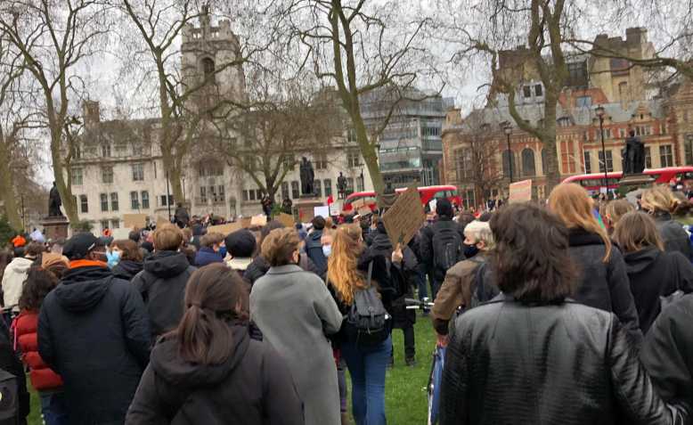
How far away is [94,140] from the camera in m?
35.1

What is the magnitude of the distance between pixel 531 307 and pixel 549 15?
19.9 metres

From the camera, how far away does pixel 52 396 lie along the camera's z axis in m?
5.80

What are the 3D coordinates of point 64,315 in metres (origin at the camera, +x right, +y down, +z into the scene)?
(-1.85, 0.68, 4.91)

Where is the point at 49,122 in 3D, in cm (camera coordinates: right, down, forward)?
(-1290, -391, 3244)

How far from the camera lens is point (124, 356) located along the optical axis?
4961mm

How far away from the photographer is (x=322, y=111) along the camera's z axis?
41688mm

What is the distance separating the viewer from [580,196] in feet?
12.8

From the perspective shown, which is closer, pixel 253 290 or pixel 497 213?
pixel 497 213

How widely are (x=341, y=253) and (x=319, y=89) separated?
2545cm

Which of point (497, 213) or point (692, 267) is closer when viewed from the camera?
point (497, 213)

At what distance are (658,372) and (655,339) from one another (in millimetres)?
106

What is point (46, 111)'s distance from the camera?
33.9m

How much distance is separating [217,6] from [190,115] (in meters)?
9.05

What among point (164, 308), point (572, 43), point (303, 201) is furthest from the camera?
point (303, 201)

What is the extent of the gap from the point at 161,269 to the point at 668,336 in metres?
4.38

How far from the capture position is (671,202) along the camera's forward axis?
6.46 m

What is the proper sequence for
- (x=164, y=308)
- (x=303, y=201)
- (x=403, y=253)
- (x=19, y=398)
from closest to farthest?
(x=19, y=398)
(x=164, y=308)
(x=403, y=253)
(x=303, y=201)

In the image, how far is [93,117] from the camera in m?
32.5

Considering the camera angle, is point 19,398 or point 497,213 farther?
point 19,398

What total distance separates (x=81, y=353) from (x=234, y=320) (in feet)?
7.11

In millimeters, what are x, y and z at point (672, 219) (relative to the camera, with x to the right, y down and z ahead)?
(2802, 61, 6430)

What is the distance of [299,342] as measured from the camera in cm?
512
